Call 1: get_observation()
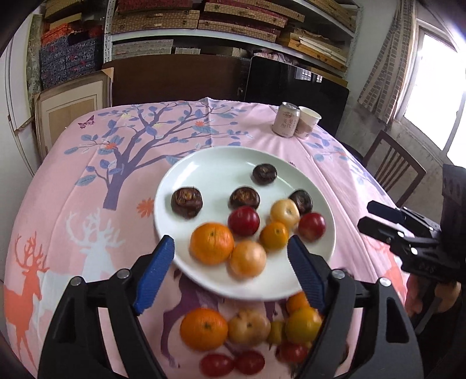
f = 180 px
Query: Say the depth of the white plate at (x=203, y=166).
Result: 11.5 inches.
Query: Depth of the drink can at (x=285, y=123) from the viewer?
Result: 17.8 inches.
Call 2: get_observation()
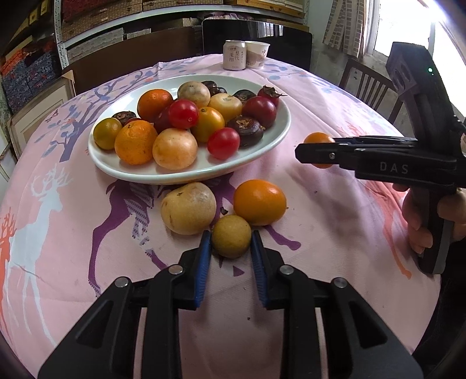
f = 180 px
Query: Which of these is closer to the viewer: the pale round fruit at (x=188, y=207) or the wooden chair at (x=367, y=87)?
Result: The pale round fruit.
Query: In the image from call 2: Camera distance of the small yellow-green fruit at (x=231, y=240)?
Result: 4.3 inches.
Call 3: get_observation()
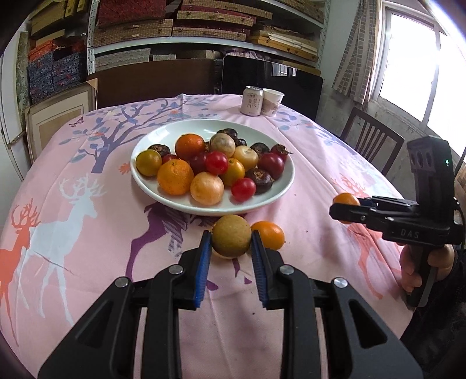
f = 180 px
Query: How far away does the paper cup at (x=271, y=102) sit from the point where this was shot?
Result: 20.1 inches.
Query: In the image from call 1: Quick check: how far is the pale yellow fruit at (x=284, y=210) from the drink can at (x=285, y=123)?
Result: 12.5 inches.
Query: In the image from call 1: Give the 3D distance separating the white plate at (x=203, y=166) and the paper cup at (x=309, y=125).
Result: 13.9 inches.
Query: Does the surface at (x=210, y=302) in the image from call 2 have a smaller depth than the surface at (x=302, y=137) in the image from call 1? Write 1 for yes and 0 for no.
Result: 1
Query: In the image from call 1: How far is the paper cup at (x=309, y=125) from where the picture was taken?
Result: 18.1 inches.
